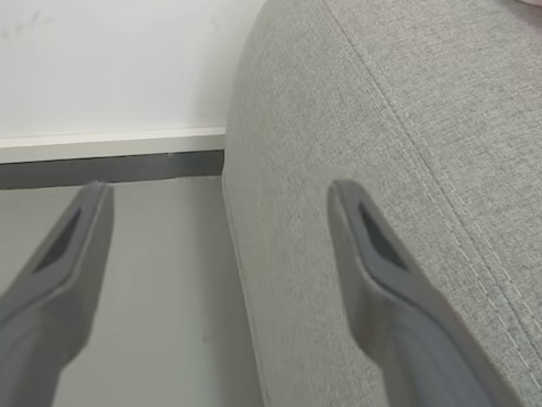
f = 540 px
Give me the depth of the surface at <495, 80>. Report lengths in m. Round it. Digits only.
0.24
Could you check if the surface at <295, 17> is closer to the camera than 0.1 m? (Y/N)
N
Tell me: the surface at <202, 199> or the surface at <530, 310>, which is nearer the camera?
surface at <530, 310>
